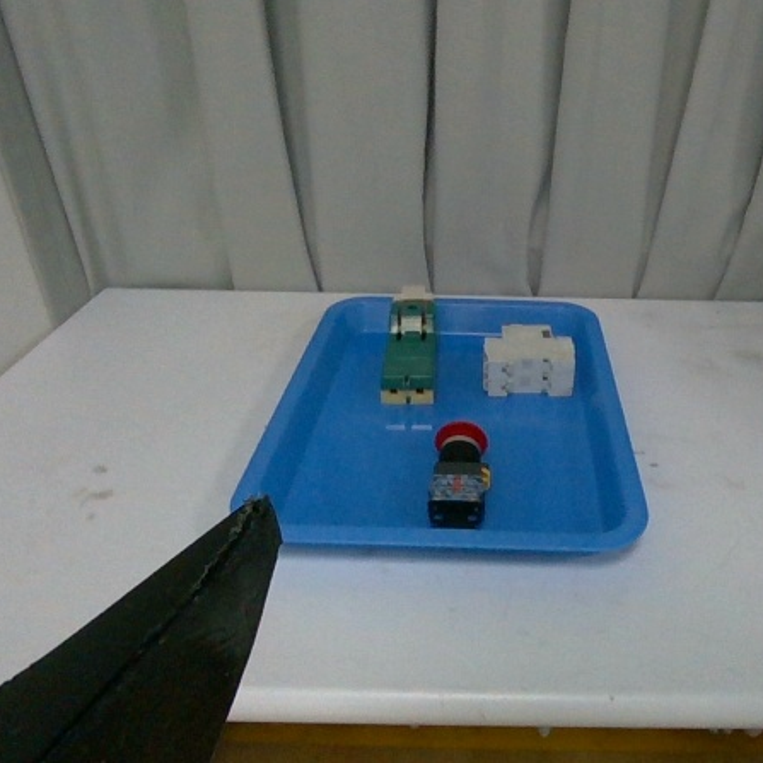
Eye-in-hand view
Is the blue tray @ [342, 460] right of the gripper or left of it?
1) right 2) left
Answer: 2) left
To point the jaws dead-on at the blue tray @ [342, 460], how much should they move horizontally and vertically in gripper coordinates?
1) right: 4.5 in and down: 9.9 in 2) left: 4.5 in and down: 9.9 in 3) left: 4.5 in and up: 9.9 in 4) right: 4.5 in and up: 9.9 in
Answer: 2) left: 4.5 in and down: 9.9 in
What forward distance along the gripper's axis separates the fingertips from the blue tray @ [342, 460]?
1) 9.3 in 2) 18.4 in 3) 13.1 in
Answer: 3) 13.1 in
